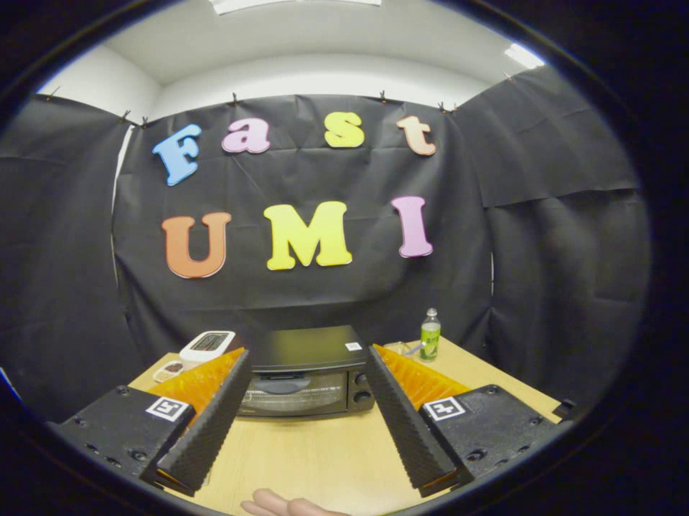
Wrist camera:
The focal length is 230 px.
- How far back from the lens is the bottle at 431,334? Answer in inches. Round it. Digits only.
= 24
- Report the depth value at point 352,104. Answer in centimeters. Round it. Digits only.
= 104
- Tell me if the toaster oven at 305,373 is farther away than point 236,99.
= no
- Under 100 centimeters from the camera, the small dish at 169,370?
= yes
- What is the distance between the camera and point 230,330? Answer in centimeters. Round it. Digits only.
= 81
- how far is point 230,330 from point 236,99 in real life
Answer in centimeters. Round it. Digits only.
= 136
